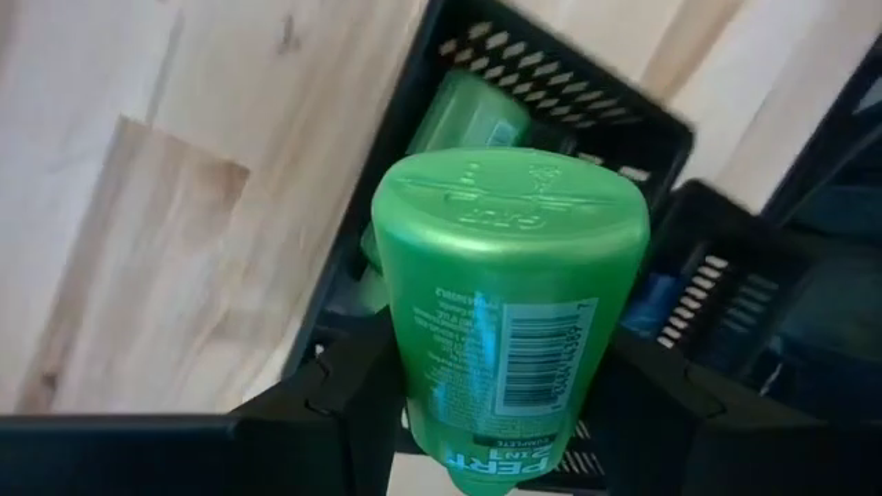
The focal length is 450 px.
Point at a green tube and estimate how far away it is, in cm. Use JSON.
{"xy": [509, 303], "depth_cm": 6.4}
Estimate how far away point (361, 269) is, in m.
0.18
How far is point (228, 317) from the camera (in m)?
0.18
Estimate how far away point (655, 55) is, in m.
0.21
